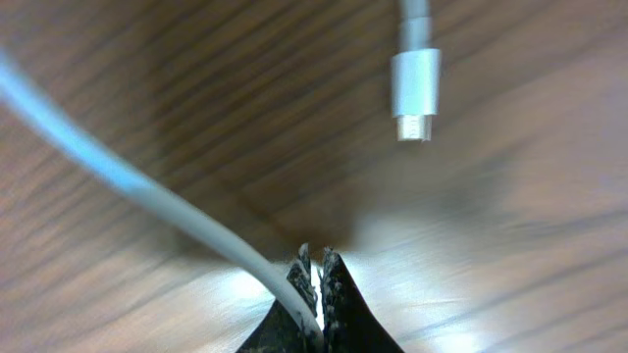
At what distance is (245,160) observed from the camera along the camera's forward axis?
0.09 metres

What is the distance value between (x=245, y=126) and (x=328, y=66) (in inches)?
1.13

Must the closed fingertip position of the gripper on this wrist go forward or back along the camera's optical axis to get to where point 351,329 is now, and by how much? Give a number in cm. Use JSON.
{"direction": "back", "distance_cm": 3.5}

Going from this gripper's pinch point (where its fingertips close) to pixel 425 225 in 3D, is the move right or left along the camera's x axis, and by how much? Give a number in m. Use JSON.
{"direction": "right", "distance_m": 0.037}

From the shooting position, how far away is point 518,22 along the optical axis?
3.45 inches

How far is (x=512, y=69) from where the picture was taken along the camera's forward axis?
0.299 ft

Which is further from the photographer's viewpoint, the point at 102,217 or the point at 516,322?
the point at 516,322

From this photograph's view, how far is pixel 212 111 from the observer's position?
89mm

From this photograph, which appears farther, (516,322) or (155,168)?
(516,322)

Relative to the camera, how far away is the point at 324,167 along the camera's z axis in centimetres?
9.5

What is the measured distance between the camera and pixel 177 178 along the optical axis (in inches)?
3.68

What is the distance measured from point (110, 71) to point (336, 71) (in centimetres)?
6.1

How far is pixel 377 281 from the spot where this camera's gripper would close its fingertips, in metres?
0.03

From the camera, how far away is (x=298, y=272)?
88mm

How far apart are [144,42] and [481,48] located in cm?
9.2

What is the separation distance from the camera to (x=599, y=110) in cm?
9.6

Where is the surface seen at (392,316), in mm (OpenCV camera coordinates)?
(29, 50, 112)

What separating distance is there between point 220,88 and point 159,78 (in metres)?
0.02

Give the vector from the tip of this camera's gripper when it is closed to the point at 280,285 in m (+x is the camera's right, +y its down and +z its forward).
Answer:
(-0.010, 0.002, 0.010)

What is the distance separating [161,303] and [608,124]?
0.503ft

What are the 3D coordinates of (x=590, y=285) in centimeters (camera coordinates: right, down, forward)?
(10.1, 4.0, 11.4)

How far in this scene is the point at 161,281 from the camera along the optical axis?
10.2 centimetres

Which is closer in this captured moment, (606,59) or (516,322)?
(606,59)

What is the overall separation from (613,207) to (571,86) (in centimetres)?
4.6

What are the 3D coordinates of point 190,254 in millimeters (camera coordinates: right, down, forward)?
(-38, 25, 100)
